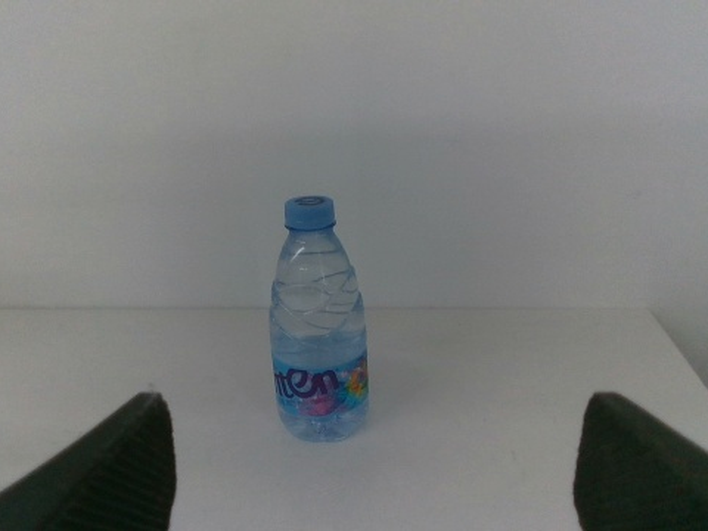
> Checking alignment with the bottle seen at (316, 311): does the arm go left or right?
Left
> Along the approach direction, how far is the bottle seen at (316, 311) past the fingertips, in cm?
Approximately 28.9cm
